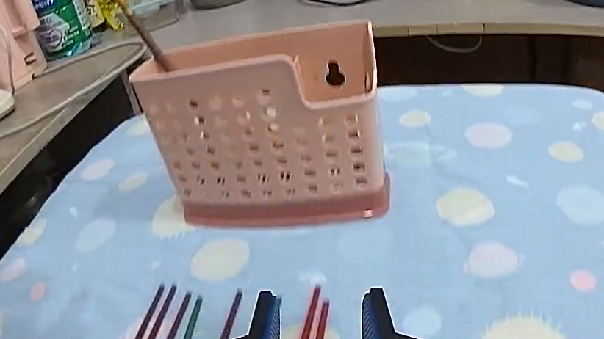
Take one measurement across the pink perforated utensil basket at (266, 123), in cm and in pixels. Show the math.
Actual size ≈ 16.0 cm
Opposite edges: (249, 35), (269, 225)
Apparent size = √((269 - 249)² + (225 - 35)²) = 191 px
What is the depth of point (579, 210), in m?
0.331
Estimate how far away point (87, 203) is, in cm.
47.0
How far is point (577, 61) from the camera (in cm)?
72.6
